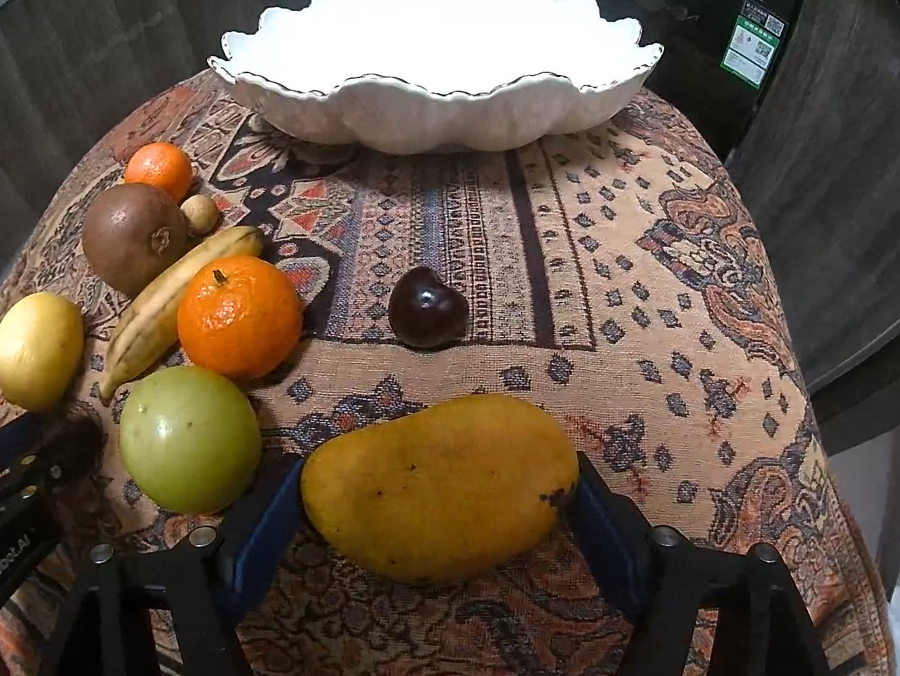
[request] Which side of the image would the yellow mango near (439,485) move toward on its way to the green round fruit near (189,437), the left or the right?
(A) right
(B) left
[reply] B
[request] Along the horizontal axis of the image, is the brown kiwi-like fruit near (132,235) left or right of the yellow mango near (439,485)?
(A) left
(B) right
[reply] A
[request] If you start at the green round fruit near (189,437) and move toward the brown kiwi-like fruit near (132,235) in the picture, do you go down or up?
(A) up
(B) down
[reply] A
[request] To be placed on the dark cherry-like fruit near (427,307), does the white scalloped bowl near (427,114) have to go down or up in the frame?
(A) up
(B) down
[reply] B
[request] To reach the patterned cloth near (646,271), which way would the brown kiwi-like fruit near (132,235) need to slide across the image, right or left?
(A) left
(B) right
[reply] B
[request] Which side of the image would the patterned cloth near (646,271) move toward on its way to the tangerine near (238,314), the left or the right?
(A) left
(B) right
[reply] A
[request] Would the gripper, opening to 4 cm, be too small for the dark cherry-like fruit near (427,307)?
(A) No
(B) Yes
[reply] A
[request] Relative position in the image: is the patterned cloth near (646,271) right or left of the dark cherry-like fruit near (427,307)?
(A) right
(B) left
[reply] A
